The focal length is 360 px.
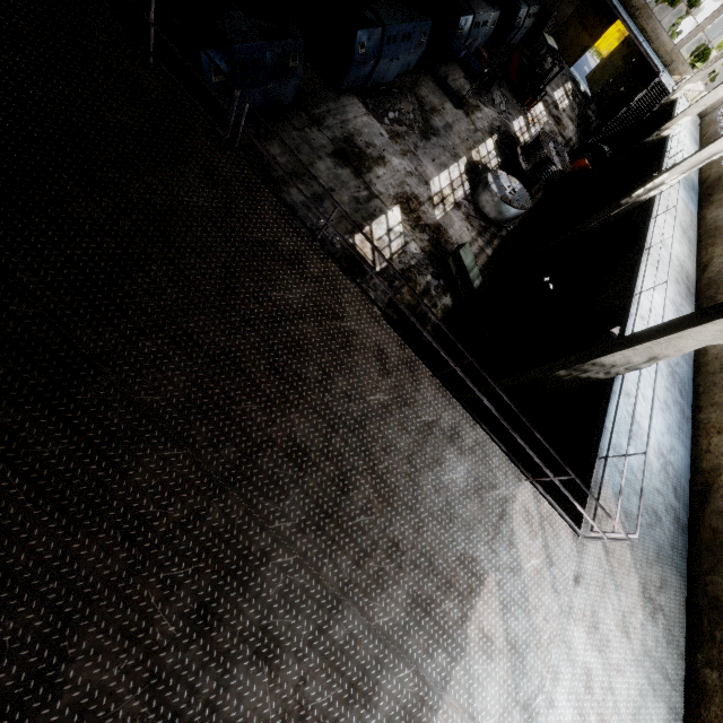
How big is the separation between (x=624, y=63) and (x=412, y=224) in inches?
1140

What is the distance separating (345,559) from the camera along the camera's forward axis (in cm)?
321

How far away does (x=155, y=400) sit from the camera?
2.87 metres

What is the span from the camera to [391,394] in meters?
4.05

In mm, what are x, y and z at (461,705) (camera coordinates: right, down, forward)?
(913, 3141, 3301)

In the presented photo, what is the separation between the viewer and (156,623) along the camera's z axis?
2.44 m

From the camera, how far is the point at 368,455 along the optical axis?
3662mm

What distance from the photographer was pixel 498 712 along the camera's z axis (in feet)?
11.4

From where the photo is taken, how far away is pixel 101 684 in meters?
2.22

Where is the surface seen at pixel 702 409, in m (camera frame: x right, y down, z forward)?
(7.49, 1.06, 7.95)

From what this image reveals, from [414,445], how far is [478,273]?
30.8ft

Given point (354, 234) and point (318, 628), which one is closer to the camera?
point (318, 628)

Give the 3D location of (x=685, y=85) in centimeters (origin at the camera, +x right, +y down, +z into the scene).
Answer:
(2065, -1762, 2306)

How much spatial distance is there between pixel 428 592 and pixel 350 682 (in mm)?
1009

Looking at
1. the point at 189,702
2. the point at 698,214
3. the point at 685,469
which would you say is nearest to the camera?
the point at 189,702

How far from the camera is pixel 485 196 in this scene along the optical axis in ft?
45.0

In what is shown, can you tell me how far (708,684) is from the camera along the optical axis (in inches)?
188

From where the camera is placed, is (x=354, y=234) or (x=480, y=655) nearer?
(x=480, y=655)

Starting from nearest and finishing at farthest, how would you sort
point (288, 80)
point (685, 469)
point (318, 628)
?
point (318, 628), point (685, 469), point (288, 80)

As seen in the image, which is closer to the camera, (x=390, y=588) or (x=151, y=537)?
(x=151, y=537)

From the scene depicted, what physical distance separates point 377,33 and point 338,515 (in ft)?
47.6

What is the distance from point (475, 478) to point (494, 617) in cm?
139

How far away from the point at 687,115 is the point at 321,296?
76.1 feet
